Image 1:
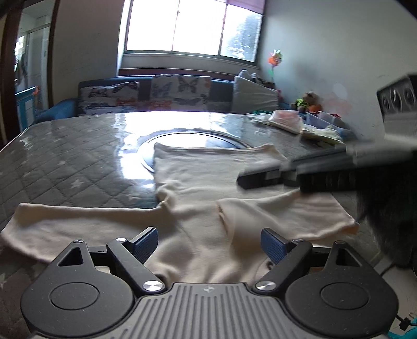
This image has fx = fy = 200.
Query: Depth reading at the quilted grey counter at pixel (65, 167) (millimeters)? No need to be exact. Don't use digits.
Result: Two hundred ninety-six millimetres
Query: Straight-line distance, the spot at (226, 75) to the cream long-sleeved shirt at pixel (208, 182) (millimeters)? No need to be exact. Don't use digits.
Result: Two thousand five hundred fifty millimetres
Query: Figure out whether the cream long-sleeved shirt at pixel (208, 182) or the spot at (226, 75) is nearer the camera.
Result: The cream long-sleeved shirt at pixel (208, 182)
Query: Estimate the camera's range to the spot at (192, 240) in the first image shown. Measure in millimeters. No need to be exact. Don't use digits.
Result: Two hundred six millimetres
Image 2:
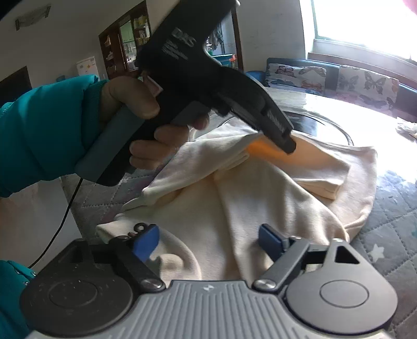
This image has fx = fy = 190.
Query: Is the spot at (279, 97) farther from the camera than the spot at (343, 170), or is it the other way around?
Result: The spot at (279, 97)
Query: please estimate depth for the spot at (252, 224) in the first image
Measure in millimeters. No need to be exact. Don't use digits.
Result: Two hundred seventeen millimetres
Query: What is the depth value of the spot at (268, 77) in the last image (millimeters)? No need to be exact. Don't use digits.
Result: One thousand six hundred ninety-seven millimetres
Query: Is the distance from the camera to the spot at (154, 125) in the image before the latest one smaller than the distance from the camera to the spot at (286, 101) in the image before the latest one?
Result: Yes
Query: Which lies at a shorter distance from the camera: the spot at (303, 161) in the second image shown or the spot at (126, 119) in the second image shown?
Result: The spot at (126, 119) in the second image shown
